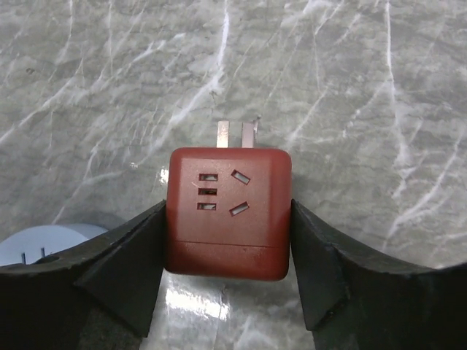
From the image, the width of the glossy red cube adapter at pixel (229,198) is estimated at 5.4 centimeters.
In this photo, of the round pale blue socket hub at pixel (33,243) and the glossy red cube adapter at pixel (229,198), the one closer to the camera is the glossy red cube adapter.
